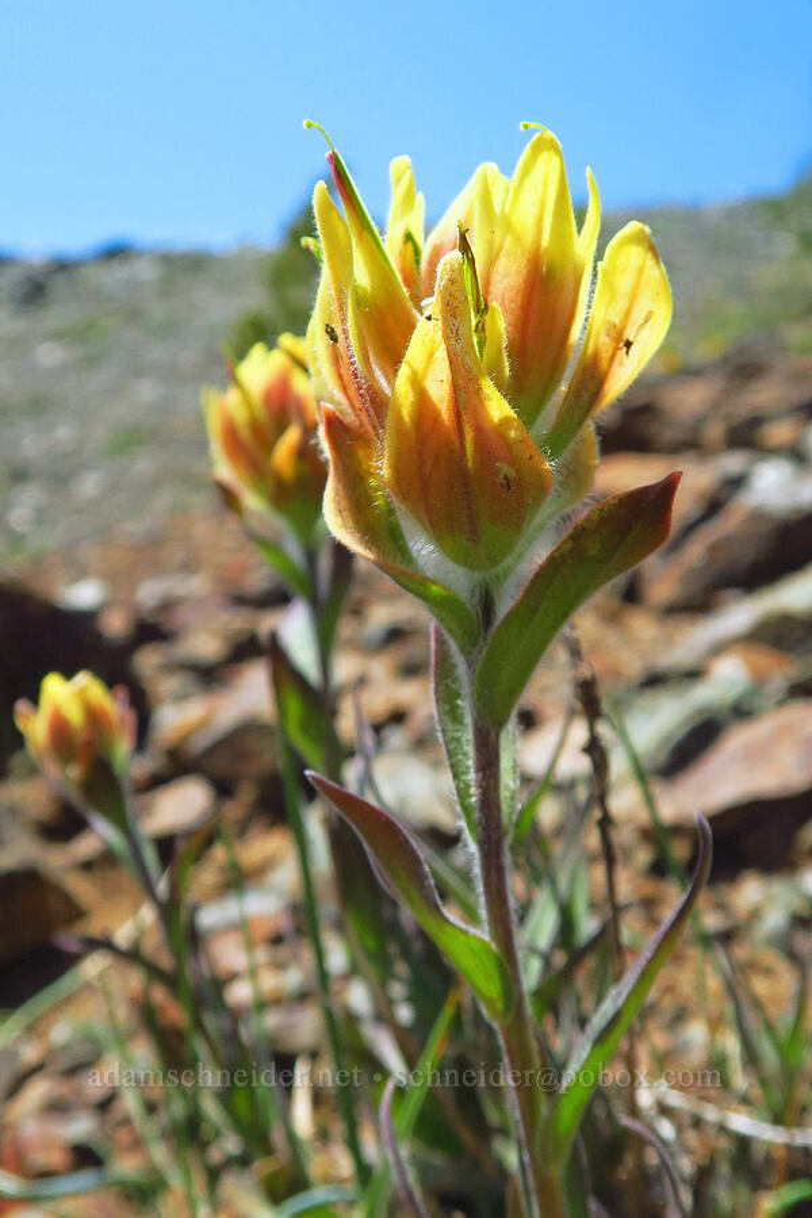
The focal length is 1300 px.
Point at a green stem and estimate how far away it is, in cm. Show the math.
Position in the image: (321, 957)
Edges: (280, 738), (362, 1184)
Span in pixels = sqrt((362 - 280)^2 + (1184 - 738)^2) = 453 px
True span ≈ 6.1 cm
Distance from the camera = focal length * true span / span in pixels = 1300 * 6.1 / 453 = 17.5 cm
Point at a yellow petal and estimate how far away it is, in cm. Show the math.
Position in the image: (460, 439)
Edges: (441, 263), (485, 569)
Span in pixels = sqrt((485 - 441)^2 + (569 - 263)^2) = 309 px
True span ≈ 2.3 cm
Distance from the camera = focal length * true span / span in pixels = 1300 * 2.3 / 309 = 9.7 cm
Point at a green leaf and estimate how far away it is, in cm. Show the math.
Position in the image: (621, 1010)
Edges: (554, 1156), (711, 834)
Span in pixels = sqrt((711 - 554)^2 + (1156 - 834)^2) = 358 px
True span ≈ 3.1 cm
Distance from the camera = focal length * true span / span in pixels = 1300 * 3.1 / 358 = 11.3 cm
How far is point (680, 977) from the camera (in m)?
0.236
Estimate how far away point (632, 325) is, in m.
0.104
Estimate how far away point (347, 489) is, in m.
0.103
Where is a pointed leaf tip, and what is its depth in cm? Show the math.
Position in the image: (570, 588)
Edges: (478, 709), (670, 474)
Span in pixels = sqrt((670 - 478)^2 + (709 - 474)^2) = 303 px
True span ≈ 2.3 cm
Distance from the camera = focal length * true span / span in pixels = 1300 * 2.3 / 303 = 9.9 cm
